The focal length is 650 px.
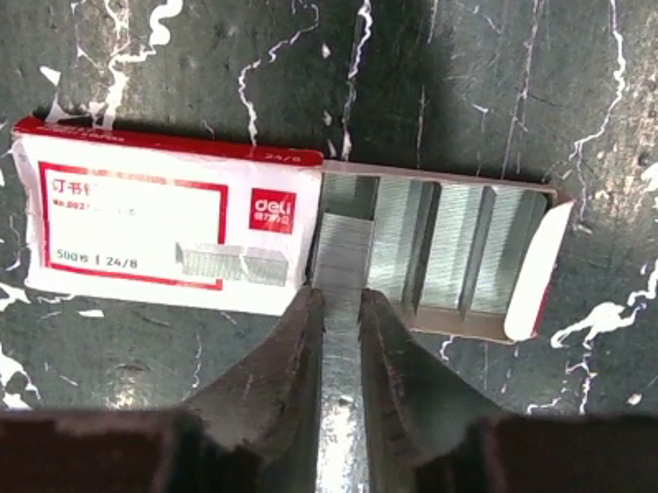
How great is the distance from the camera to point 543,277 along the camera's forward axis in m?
0.153

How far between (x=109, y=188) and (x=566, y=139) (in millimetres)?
106

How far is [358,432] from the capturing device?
18.9 centimetres

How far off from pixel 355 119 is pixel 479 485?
11.6 centimetres

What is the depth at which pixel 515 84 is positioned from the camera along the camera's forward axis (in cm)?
14.4

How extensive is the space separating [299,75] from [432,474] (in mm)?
115

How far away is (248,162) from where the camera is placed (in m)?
0.144

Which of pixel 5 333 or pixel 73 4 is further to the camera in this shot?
pixel 5 333

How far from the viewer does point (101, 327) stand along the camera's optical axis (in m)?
0.174

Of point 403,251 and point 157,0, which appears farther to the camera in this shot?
point 403,251

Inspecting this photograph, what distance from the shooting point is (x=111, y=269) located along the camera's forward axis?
154 mm

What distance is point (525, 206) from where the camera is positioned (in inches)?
6.11

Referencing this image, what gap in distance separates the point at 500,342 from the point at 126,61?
115 millimetres

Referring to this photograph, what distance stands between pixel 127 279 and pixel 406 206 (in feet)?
0.224

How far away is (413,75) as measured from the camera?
14.4 cm

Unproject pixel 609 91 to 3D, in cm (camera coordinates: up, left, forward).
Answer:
(3.6, -6.4, 14.4)

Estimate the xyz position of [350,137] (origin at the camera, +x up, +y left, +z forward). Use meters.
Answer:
(0.025, -0.005, 0.150)

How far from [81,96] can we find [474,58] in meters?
0.089

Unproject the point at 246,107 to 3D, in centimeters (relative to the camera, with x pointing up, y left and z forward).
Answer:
(3.2, 1.9, 14.8)

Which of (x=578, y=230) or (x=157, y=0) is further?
(x=578, y=230)

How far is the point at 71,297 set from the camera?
0.171 metres
